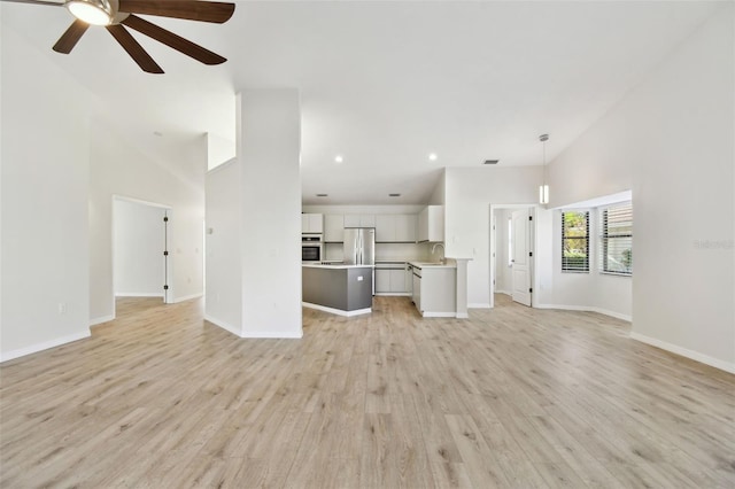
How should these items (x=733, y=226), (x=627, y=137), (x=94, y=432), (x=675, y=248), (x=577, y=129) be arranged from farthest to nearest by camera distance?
(x=577, y=129) → (x=627, y=137) → (x=675, y=248) → (x=733, y=226) → (x=94, y=432)

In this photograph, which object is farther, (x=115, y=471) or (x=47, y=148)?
(x=47, y=148)

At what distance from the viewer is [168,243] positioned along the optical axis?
6742 mm

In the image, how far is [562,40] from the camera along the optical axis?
318 cm

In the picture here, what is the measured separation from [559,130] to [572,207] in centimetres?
169

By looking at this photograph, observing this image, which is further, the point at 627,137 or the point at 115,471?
the point at 627,137

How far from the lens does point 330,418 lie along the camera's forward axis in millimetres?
2072

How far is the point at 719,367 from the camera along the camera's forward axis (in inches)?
117

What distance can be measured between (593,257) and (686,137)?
3.08 metres

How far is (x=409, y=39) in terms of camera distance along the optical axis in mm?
3127

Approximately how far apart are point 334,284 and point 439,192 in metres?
3.37

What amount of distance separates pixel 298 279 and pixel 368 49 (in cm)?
294

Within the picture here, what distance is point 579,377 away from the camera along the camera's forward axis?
2.79 metres

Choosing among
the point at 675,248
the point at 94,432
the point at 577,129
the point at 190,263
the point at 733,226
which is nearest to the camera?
the point at 94,432

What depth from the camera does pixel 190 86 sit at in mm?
3828

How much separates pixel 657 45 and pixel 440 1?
8.86 ft

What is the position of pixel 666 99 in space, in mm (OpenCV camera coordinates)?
(3663, -1779, 3527)

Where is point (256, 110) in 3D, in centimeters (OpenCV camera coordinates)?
(-153, -184, 397)

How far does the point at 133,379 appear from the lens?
2.71 meters

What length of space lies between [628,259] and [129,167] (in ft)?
31.4

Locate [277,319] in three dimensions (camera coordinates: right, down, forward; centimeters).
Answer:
(-125, 104, 399)

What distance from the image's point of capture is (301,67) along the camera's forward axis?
11.5 ft

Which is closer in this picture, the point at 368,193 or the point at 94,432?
the point at 94,432
